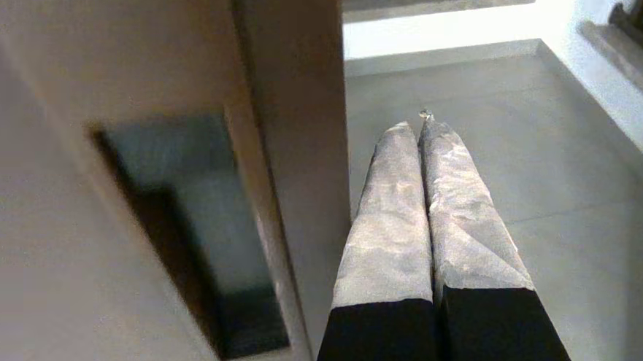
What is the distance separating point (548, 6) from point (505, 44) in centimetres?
20.7

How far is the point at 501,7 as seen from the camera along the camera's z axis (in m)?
1.663

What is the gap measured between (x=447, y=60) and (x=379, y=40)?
30.0 cm

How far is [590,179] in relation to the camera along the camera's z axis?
4.678ft

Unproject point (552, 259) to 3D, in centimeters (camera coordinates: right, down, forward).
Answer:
(64.2, 22.2, 125.4)

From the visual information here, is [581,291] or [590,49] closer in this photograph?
[581,291]

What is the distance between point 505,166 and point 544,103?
0.372 m

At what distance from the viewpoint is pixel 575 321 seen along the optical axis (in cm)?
113.8

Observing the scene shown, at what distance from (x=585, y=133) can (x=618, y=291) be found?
1.987 feet

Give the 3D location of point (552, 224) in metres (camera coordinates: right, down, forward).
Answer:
(0.680, 0.131, 1.330)

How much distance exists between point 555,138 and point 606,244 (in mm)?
430

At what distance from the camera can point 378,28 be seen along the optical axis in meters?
1.682

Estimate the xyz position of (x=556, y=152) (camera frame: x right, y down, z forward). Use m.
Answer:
(0.790, -0.094, 1.507)

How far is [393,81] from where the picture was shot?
69.69 inches

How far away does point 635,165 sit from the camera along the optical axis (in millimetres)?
1445

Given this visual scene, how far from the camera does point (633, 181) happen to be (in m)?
1.404

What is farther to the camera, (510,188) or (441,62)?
(441,62)

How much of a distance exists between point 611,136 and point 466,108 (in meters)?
0.511

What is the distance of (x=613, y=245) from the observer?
1.268 meters

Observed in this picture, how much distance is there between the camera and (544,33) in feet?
5.796

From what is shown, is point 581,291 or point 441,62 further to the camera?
point 441,62
